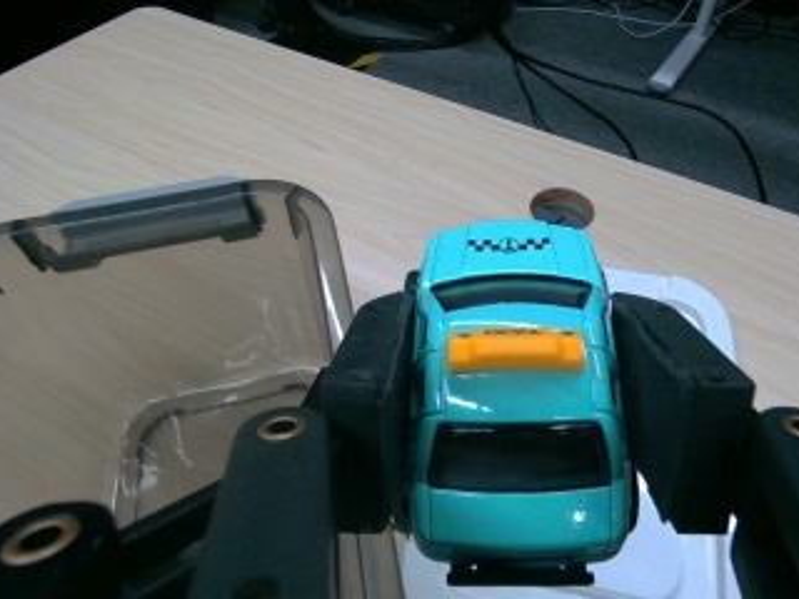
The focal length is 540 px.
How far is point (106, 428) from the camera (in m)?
0.308
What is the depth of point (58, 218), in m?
0.236
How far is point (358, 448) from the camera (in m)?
0.072
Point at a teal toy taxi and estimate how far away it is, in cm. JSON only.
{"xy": [523, 480], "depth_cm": 8.0}
